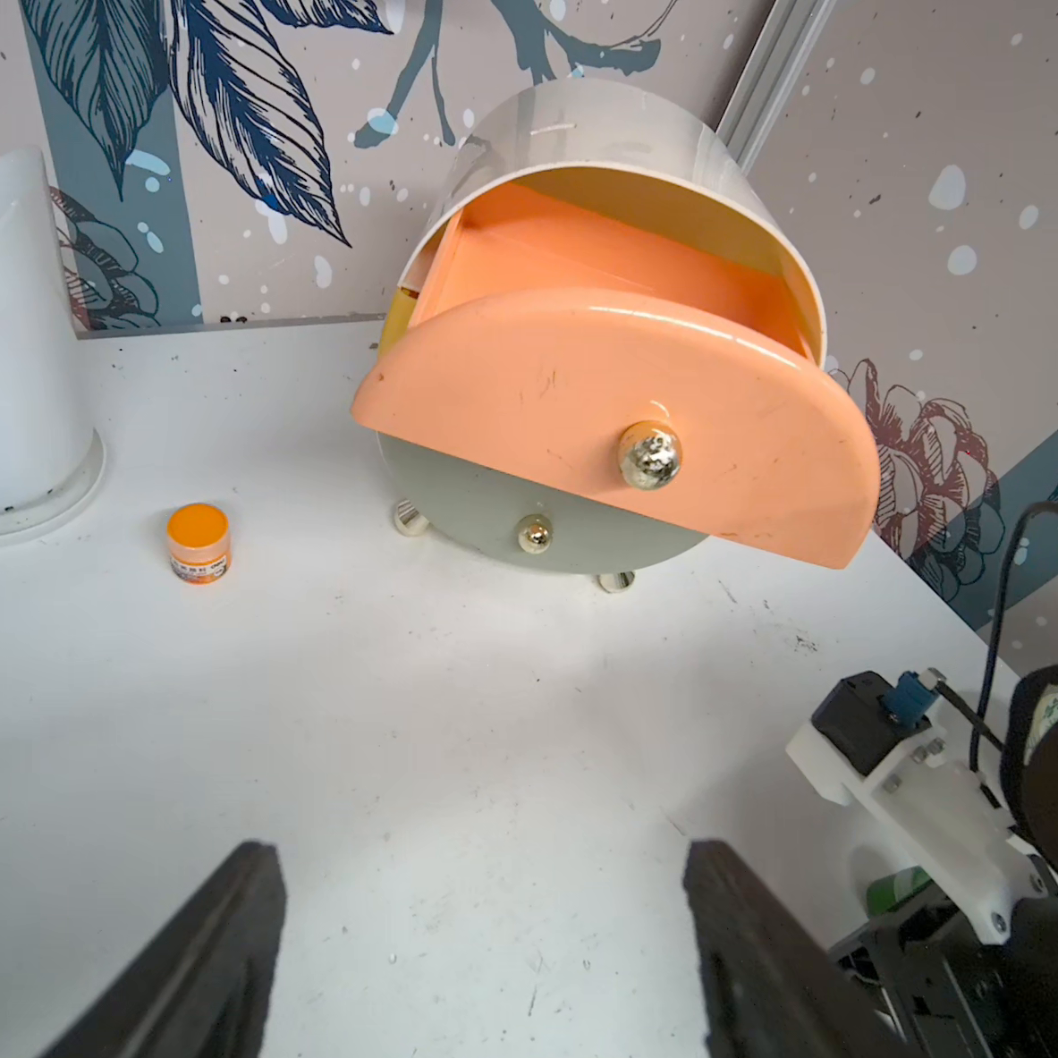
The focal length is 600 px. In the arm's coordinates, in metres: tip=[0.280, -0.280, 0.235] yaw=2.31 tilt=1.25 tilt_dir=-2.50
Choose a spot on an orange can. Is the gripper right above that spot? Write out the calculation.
Orange can: at (197, 534)
Where the gripper would land: (343, 1037)
Gap right in the picture ≈ -0.119 m
Gap up in the picture ≈ 0.207 m
Picture right, in the arm's axes = (cos(yaw), sin(yaw)) = (cos(2.31), sin(2.31)) = (-0.674, 0.739)
Picture up, in the arm's axes = (-sin(yaw), cos(yaw)) = (-0.739, -0.674)
Move = gap right × picture right + gap up × picture up = -0.119 × (-0.674, 0.739) + 0.207 × (-0.739, -0.674) = (-0.073, -0.227) m
Target = tip + move = (0.280, -0.280) + (-0.073, -0.227) = (0.207, -0.507) m
Length of the move = √((-0.073)² + (-0.227)²) = 0.238 m
Lined up (within 0.02 m)? 0.238 ≥ 0.02, so no
